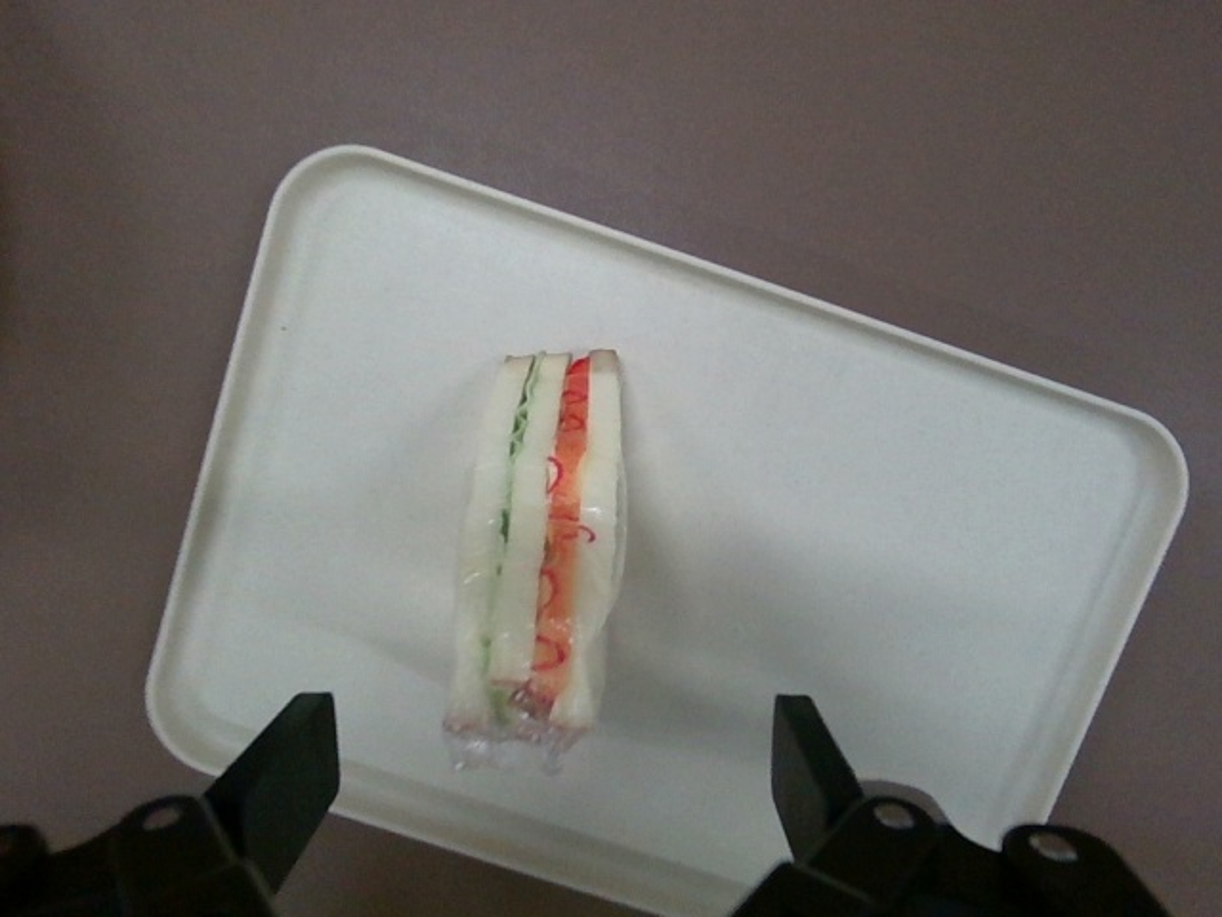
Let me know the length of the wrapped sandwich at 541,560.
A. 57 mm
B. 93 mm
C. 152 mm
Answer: C.
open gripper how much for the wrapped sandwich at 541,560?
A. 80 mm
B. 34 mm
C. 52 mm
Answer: C.
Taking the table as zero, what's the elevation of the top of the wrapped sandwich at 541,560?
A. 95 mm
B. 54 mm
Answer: A.
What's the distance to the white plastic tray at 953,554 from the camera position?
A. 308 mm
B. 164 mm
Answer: A.
